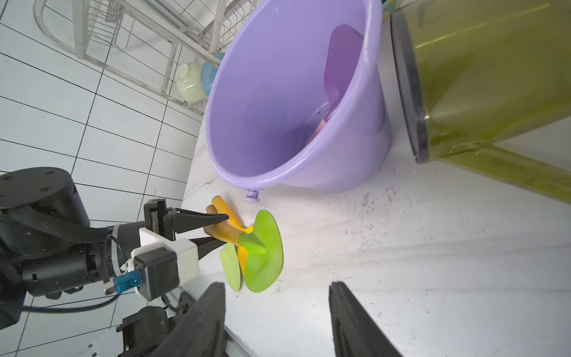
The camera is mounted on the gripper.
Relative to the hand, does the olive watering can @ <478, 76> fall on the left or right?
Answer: right
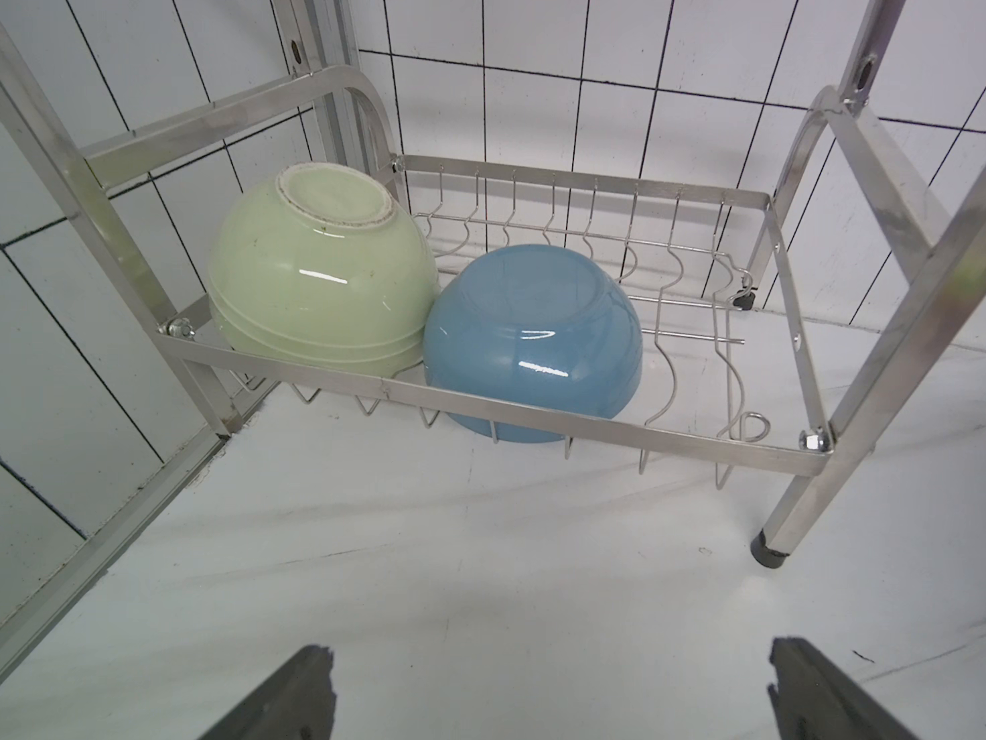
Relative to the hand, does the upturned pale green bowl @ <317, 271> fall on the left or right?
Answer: left
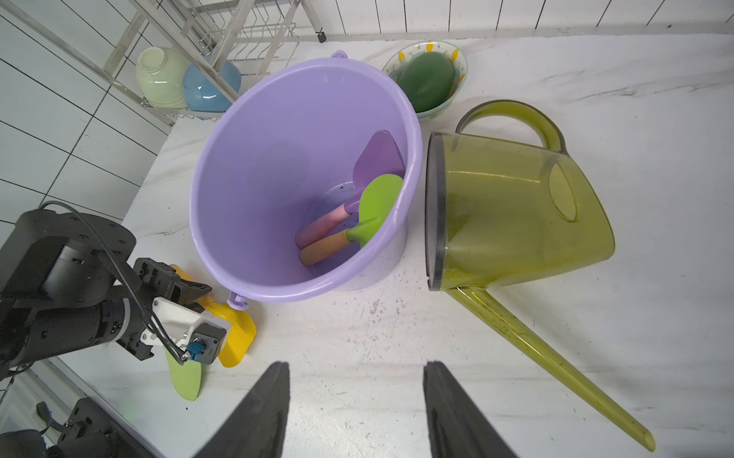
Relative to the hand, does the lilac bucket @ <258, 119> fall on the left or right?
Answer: left
